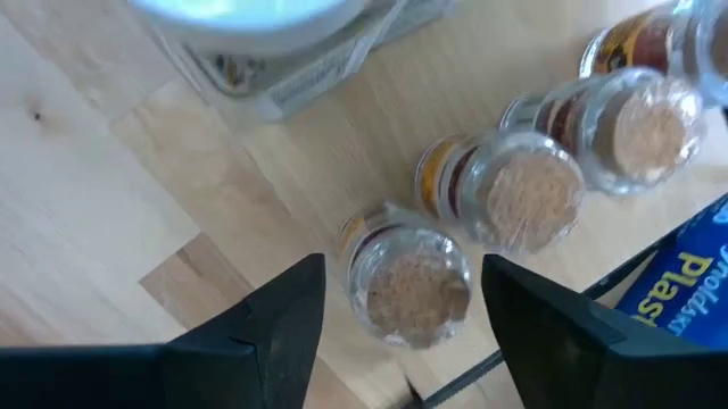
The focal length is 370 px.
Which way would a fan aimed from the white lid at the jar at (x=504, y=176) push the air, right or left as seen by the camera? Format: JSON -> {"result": "right"}
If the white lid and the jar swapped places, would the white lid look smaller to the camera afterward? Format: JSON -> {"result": "yes"}
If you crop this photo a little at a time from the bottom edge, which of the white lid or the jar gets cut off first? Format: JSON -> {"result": "the jar"}
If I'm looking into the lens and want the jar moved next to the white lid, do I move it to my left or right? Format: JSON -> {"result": "right"}
